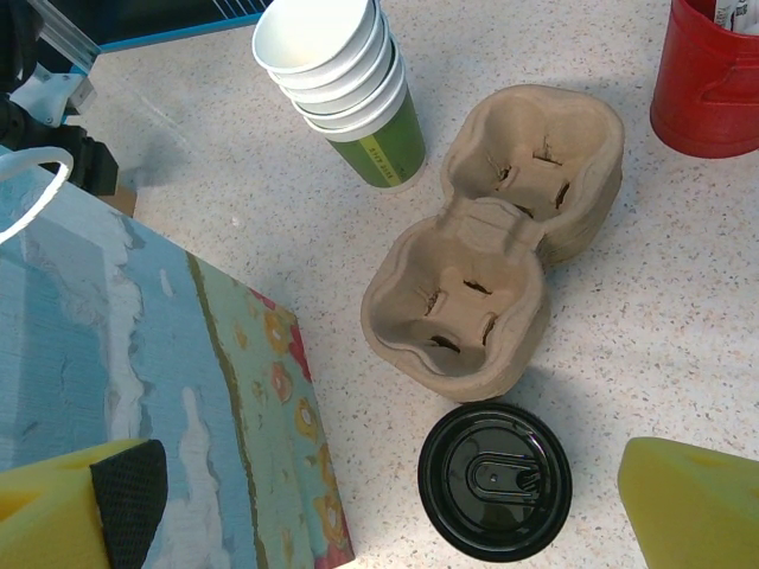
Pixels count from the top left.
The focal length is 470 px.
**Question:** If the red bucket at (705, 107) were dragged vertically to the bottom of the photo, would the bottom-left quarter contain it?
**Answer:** no

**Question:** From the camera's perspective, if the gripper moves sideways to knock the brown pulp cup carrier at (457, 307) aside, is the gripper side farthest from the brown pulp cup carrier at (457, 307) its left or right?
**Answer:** left

